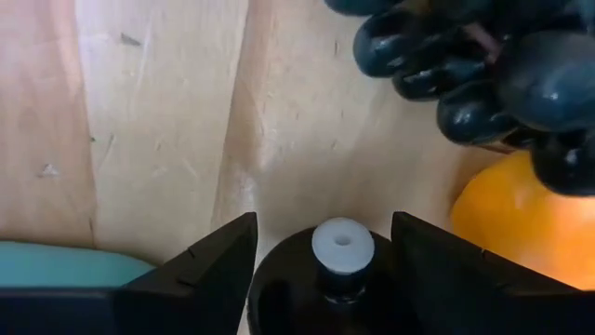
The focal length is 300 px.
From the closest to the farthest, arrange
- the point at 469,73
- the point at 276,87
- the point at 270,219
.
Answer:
the point at 469,73 → the point at 276,87 → the point at 270,219

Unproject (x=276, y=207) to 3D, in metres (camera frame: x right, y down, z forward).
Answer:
(-0.010, 0.015, 0.124)

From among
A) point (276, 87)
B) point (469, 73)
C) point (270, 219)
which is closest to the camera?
point (469, 73)

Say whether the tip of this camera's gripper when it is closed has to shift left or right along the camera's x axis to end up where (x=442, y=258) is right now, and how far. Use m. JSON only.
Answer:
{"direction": "right", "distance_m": 0.026}

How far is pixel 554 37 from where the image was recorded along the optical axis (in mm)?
53

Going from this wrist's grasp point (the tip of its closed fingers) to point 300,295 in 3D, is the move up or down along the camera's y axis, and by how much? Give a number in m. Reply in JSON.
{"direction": "down", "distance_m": 0.023}

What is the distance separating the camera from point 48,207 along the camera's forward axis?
0.11 metres

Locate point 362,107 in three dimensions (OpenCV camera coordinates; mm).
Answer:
(21, -21, 102)

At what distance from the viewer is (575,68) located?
0.166 feet

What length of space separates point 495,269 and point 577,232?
0.05 metres

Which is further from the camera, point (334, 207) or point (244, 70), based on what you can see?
point (334, 207)

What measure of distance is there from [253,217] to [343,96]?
0.05 m

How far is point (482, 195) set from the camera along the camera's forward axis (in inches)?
4.26

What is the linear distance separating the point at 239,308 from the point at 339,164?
0.198ft

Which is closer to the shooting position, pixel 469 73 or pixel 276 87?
pixel 469 73

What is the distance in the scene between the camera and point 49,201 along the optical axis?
0.11 metres

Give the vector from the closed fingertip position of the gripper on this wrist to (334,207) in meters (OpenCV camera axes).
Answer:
(0.004, -0.003, 0.018)

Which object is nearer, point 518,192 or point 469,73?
point 469,73

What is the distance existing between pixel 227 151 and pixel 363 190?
2.24 inches

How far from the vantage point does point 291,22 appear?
0.08 m

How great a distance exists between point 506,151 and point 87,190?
15.8 centimetres

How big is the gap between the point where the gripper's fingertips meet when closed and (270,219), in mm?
29

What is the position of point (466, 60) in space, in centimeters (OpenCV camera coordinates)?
(4.1, -2.7, 7.4)

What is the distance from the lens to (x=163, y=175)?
0.11 metres

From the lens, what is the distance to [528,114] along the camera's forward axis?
5.6 centimetres

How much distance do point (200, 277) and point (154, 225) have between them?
74 mm

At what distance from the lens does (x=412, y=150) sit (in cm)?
11.5
